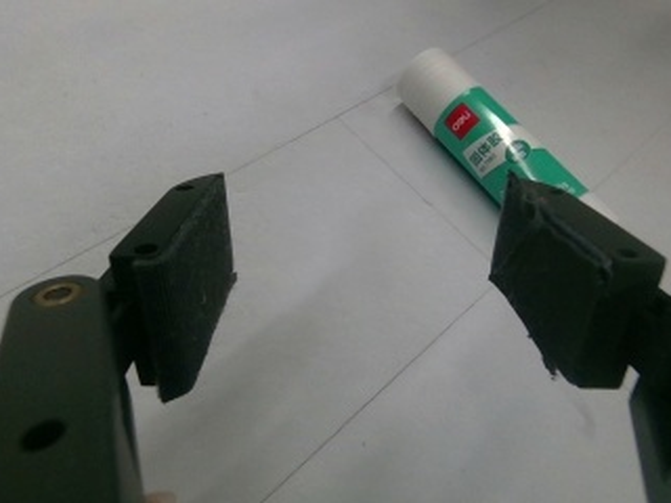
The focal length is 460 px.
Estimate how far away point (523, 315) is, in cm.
9.7
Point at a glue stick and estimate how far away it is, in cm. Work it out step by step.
Pixel: (481, 130)
Opposite edges: (477, 178), (524, 128)
Size in the image = sqrt((524 - 477)**2 + (178 - 128)**2) = 69 px
Physical size ~ 2.4 cm
Distance = focal length * physical size / size in the image = 460 * 2.4 / 69 = 16.0 cm
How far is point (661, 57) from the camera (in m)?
0.24
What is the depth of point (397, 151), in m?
0.18
